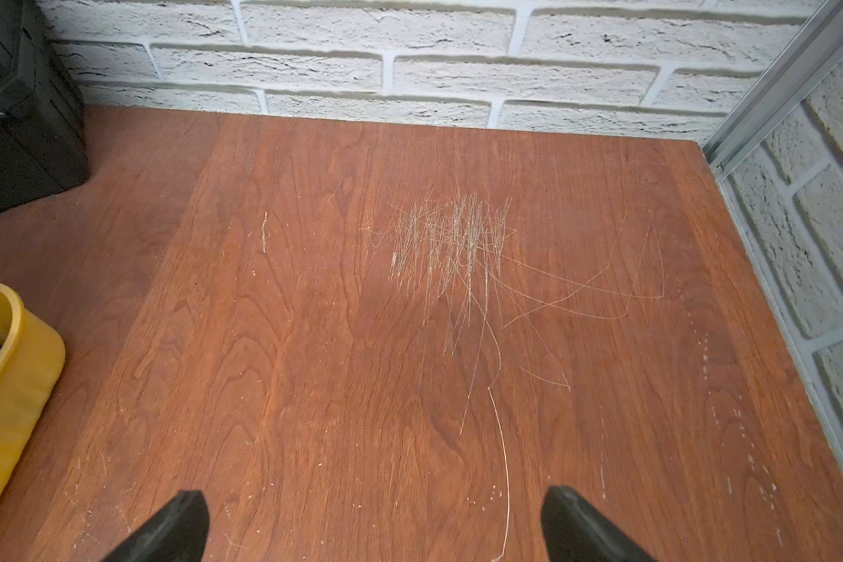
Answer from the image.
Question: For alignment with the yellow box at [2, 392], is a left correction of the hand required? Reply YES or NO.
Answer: YES

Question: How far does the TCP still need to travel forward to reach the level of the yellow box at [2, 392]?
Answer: Estimated 13.2 cm.

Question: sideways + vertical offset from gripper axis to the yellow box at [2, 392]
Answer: You'd move 26.4 cm left and 7.1 cm down.

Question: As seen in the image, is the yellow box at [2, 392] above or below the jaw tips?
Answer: The yellow box at [2, 392] appears above the jaw tips in the image.

